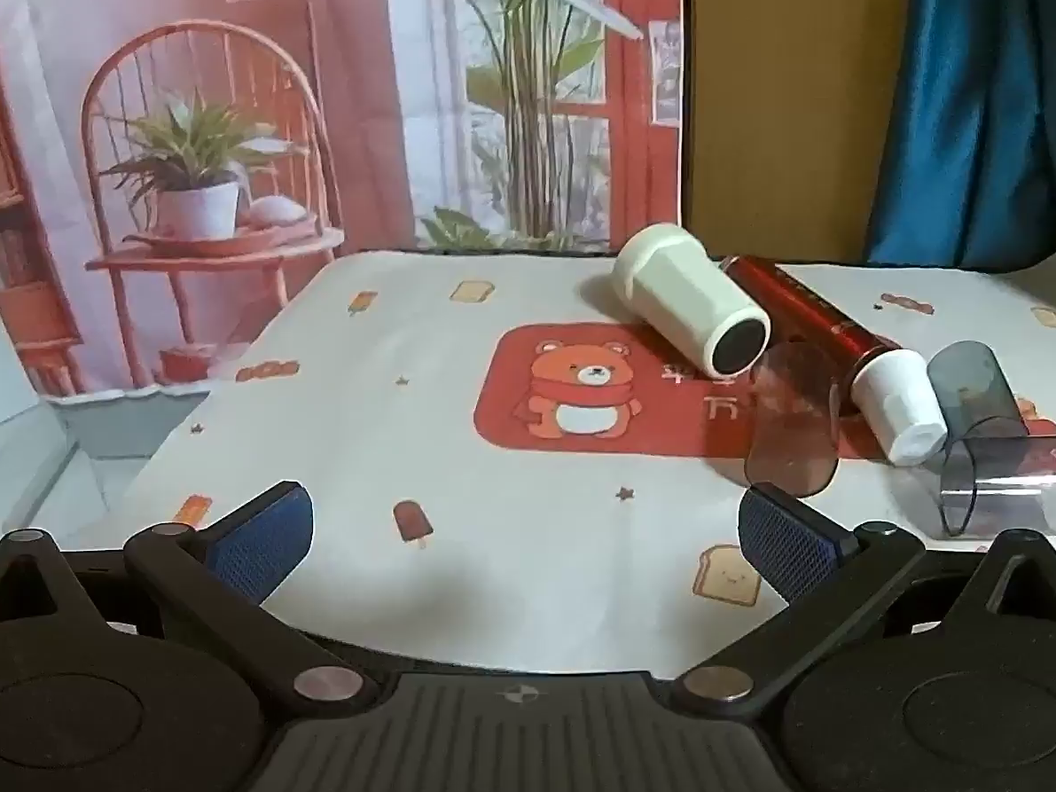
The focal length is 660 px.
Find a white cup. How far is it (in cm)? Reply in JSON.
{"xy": [690, 299], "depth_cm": 51.9}
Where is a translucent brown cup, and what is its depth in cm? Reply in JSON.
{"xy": [792, 419], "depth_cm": 40.7}
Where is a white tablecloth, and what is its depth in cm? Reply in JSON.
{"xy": [446, 441], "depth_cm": 48.2}
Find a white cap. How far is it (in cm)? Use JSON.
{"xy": [902, 409], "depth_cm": 40.9}
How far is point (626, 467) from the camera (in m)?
0.449
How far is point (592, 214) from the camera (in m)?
0.928
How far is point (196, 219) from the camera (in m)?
0.902
